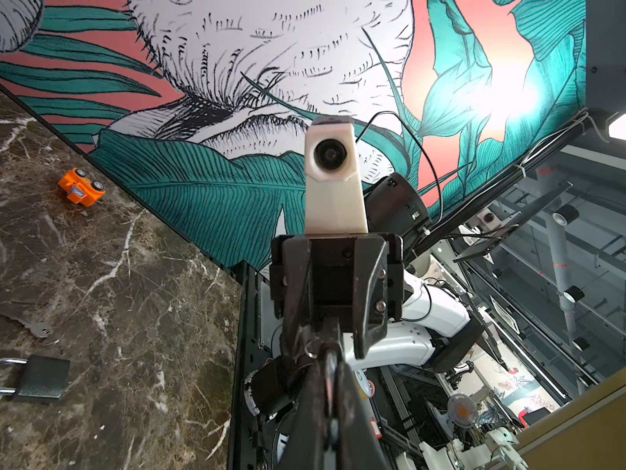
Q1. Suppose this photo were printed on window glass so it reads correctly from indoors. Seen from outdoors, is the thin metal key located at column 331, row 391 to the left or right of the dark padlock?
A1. left

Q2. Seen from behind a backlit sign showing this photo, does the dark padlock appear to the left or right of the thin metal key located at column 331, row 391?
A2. right

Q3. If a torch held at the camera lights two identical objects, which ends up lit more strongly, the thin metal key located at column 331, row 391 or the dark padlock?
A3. the thin metal key

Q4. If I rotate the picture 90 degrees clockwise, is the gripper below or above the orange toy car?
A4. below

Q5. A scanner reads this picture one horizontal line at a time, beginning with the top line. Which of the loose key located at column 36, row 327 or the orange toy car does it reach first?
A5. the orange toy car

